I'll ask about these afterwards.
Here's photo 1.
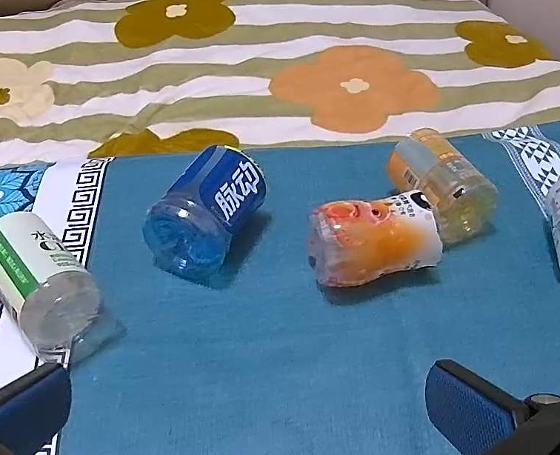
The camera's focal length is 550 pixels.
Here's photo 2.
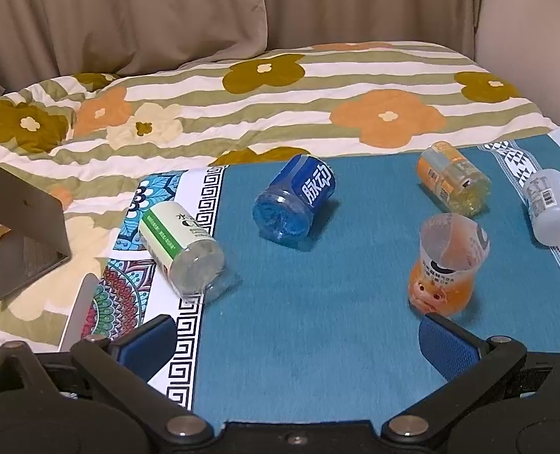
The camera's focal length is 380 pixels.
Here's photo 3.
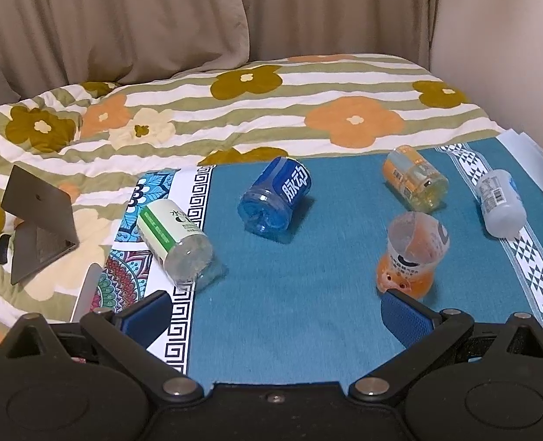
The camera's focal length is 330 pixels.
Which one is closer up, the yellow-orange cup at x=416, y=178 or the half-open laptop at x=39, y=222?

The yellow-orange cup

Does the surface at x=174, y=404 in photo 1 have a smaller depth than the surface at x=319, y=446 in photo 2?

No

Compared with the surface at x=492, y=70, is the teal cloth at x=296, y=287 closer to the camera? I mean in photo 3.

Yes

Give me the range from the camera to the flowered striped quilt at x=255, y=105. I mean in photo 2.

Around 101.2 cm

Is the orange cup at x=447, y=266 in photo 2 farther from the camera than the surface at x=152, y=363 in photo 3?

Yes

